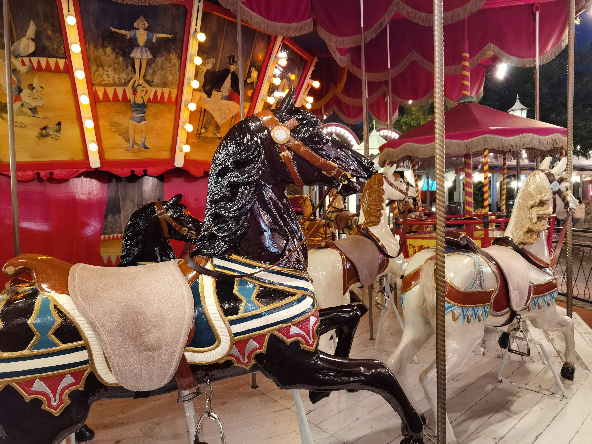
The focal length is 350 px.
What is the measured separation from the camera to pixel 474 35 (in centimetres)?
576

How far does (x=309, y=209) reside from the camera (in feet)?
23.8

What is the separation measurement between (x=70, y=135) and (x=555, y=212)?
4801mm

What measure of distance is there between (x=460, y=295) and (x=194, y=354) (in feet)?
5.55

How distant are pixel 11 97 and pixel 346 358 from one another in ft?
8.48

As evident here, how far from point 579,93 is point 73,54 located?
1875cm

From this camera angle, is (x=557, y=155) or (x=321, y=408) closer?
(x=321, y=408)

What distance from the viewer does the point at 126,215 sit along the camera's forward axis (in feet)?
14.8

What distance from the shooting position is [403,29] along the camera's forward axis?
579 centimetres

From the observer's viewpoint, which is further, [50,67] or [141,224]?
[50,67]

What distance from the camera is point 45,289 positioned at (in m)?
1.19

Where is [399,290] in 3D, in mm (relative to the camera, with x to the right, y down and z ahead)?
(1667, 1105, 5645)

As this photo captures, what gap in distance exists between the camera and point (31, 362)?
3.75 feet

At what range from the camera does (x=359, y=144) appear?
43.4ft

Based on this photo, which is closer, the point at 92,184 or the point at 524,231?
the point at 524,231

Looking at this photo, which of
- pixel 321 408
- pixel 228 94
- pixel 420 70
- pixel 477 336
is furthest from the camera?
pixel 420 70

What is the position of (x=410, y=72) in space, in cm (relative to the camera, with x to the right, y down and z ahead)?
(237, -311, 728)

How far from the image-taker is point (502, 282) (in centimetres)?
233

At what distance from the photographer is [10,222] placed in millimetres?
3885

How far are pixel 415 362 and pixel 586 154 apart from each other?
15.0 meters

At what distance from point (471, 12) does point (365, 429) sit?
411 cm

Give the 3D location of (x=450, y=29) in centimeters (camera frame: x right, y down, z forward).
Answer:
(258, -322, 584)

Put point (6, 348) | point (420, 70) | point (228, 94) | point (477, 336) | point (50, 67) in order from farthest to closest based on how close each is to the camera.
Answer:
point (420, 70) > point (228, 94) > point (50, 67) > point (477, 336) > point (6, 348)
